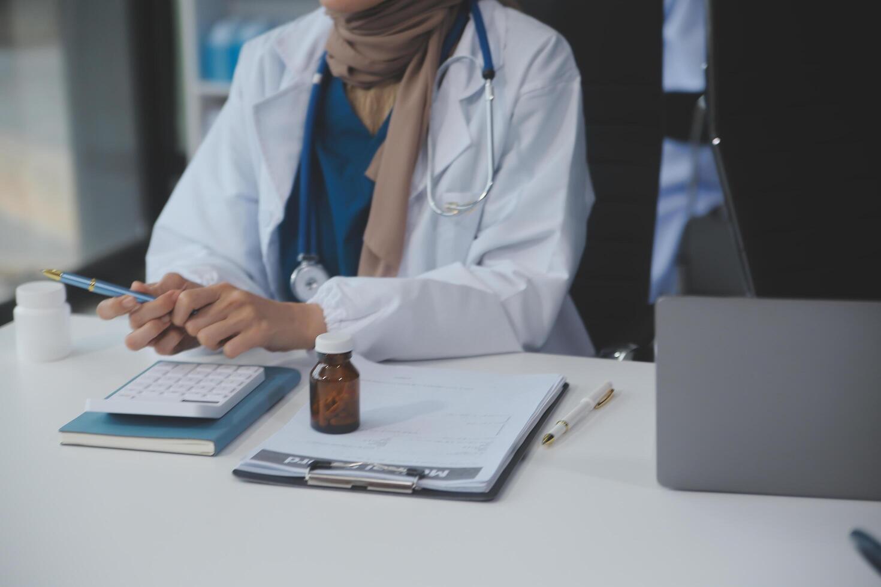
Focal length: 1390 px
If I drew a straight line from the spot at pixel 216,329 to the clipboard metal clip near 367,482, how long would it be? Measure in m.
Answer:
0.34 m.
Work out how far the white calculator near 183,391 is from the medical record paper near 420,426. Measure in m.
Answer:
0.23 m.
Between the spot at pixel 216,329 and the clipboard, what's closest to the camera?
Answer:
The clipboard.
